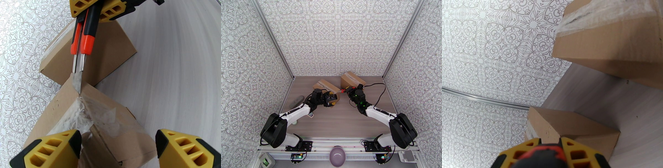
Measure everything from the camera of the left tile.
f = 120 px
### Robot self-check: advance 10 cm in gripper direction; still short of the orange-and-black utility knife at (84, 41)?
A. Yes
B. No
B. No

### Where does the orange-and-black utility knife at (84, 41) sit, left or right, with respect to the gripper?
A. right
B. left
B. left

